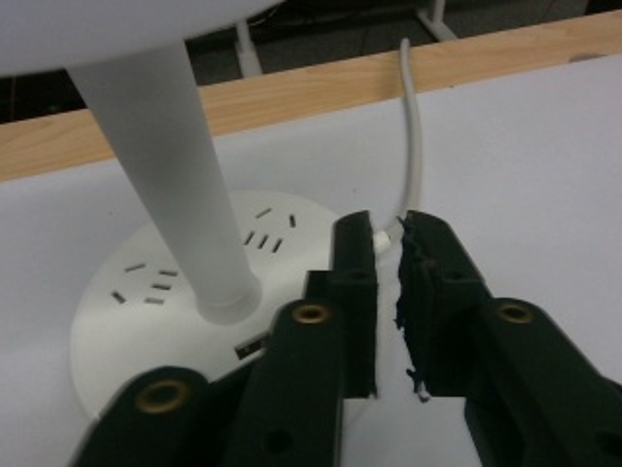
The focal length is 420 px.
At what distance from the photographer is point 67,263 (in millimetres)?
218

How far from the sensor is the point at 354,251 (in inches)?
3.58

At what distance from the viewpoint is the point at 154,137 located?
0.096 m

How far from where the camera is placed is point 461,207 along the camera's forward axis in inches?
8.66

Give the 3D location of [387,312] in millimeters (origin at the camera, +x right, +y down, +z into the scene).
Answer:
(34, 35, 183)

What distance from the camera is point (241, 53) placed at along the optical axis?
159.3cm

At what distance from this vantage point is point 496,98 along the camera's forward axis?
0.279 metres

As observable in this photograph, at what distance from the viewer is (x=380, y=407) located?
0.521 ft

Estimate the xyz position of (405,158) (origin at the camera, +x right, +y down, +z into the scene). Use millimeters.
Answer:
(56, -44, 246)

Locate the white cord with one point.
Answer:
(411,146)

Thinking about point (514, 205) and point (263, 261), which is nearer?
point (263, 261)

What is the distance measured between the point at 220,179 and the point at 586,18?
1.404 ft

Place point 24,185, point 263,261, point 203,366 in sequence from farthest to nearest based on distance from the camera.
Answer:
point 24,185 > point 263,261 > point 203,366

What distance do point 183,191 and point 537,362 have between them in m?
0.087

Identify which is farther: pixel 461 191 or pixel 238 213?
pixel 461 191

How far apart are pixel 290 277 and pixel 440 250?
84mm

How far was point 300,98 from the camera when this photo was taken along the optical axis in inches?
12.82

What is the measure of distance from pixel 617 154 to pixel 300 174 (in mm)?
189
